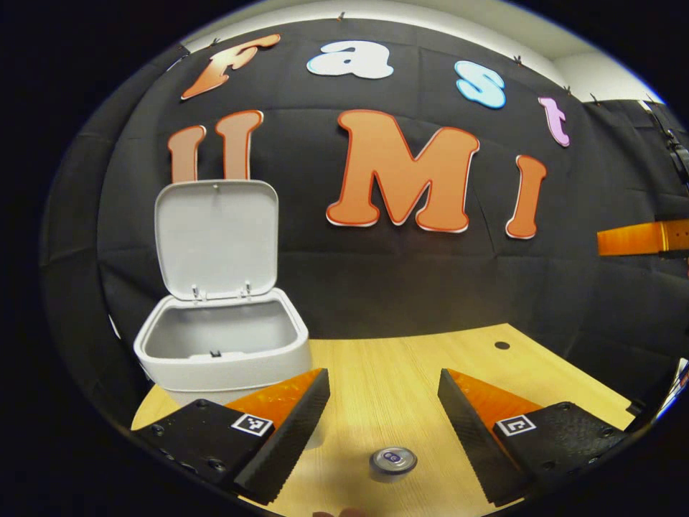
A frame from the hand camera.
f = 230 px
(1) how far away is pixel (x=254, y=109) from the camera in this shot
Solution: approx. 43.6 cm
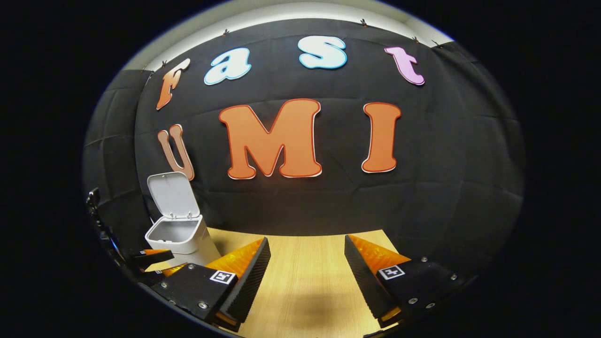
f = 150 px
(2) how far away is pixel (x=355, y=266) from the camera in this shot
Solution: approx. 9.9 cm
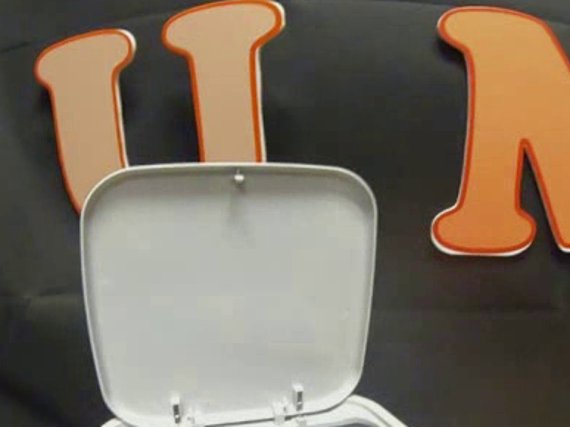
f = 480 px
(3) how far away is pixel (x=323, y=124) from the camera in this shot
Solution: approx. 50.7 cm
